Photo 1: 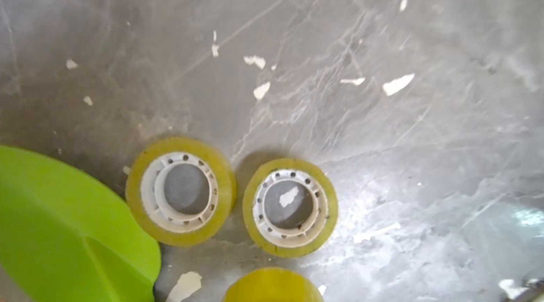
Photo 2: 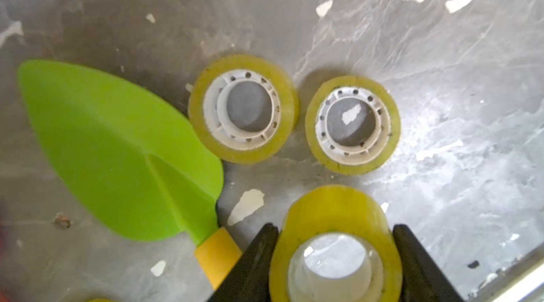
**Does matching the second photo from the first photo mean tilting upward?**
no

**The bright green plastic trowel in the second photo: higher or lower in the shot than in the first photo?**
higher

